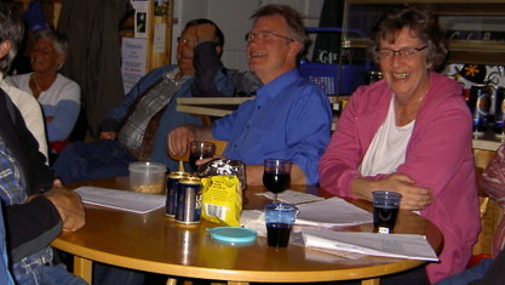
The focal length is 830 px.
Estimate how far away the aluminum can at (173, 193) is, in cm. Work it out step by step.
Edges: (178, 170), (166, 214)
Real size ~ 13.0 cm
Apparent size = sqrt((178 - 166)**2 + (214 - 170)**2) = 46 px
Depth = focal length * real size / apparent size = 830 * 13.0 / 46 = 234.6 cm
